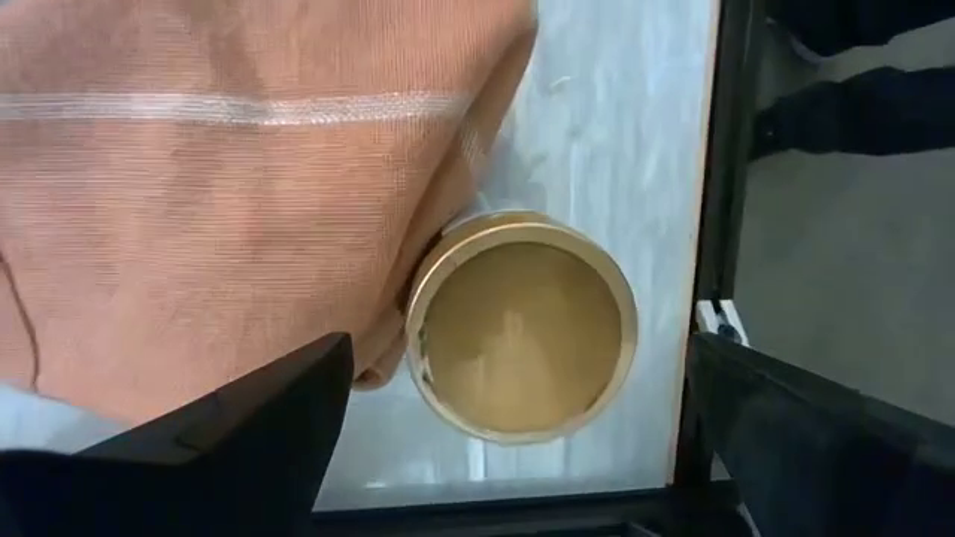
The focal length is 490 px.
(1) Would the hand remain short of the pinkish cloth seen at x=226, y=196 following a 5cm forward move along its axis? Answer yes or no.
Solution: no
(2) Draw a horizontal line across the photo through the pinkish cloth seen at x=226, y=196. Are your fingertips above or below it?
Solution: below
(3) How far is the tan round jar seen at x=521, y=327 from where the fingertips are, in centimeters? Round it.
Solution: around 3cm
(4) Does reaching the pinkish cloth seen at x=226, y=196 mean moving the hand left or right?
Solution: left
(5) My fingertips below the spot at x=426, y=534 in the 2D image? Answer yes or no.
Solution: no
